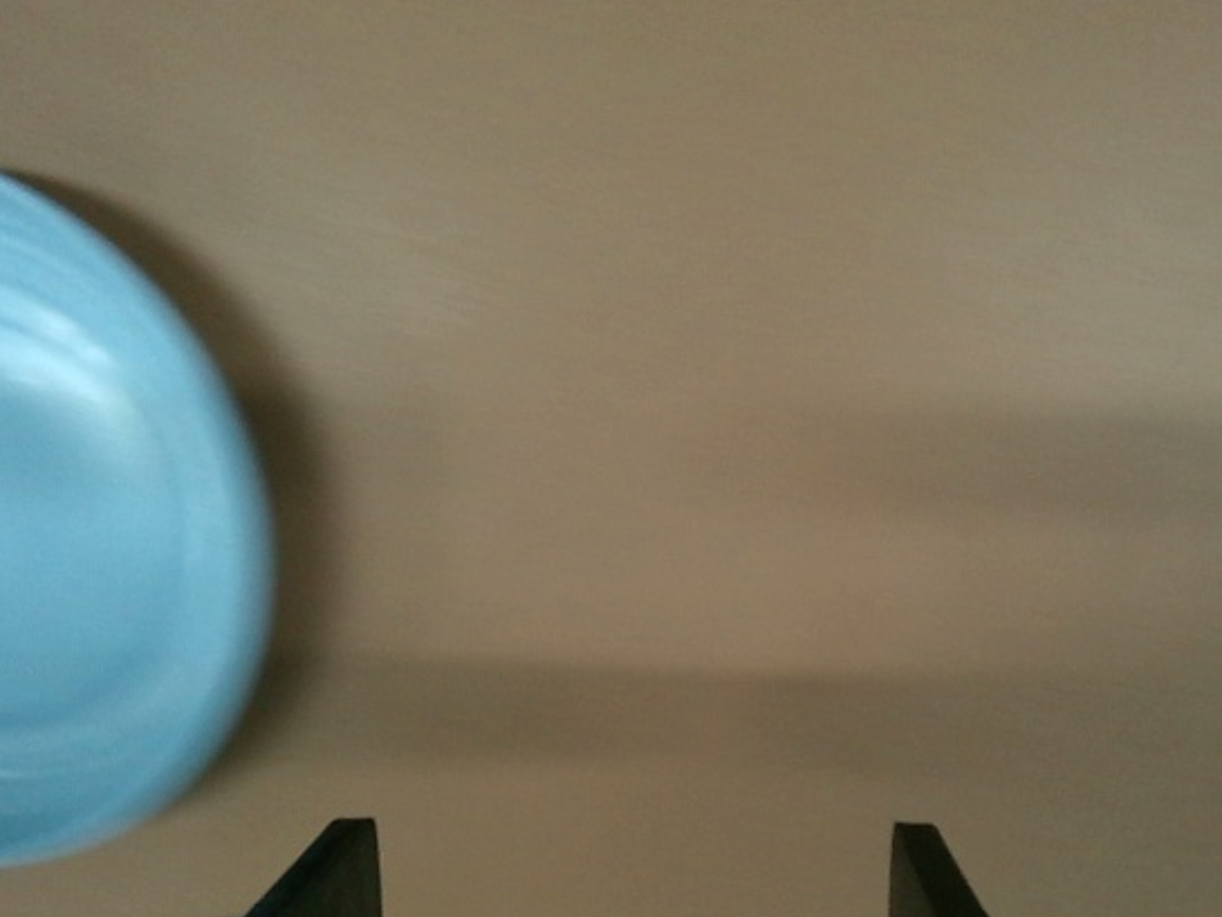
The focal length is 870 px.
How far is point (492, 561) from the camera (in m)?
0.256
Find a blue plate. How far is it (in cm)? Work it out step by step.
Position in the image: (115, 516)
Edges: (117, 252), (117, 830)
Size in the image = 830 - 252 = 578 px
Actual size ≈ 15.7 cm
Depth = focal length × actual size / size in the image = 870 × 15.7 / 578 = 23.6 cm
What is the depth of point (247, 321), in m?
0.243
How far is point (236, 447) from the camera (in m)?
0.225
